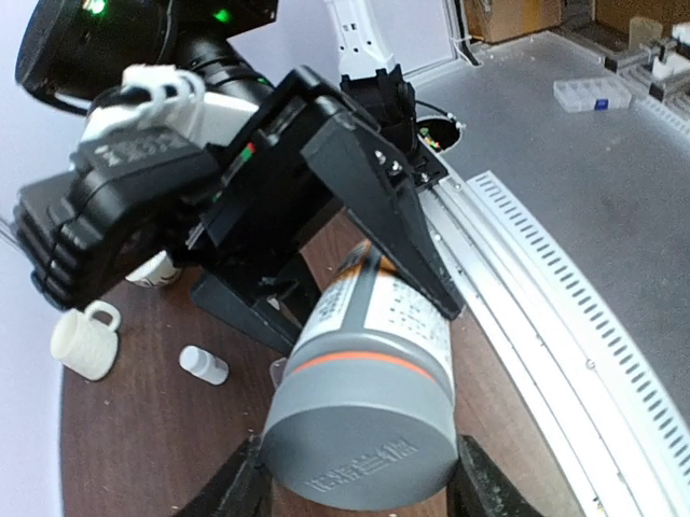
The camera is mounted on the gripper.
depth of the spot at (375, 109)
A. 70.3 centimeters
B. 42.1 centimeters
B
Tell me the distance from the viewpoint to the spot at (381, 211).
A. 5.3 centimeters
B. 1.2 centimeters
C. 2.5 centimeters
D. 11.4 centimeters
D
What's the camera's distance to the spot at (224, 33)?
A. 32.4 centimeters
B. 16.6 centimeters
B
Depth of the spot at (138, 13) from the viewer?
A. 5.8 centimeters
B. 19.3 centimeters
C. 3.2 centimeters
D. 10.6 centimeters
D
